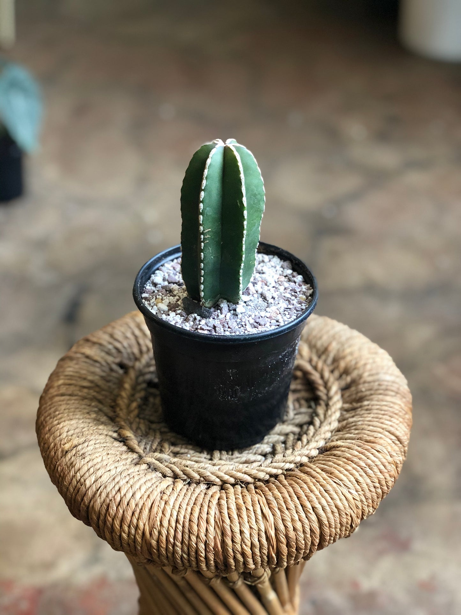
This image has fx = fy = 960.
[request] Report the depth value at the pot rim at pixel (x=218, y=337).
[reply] 68.4 centimeters
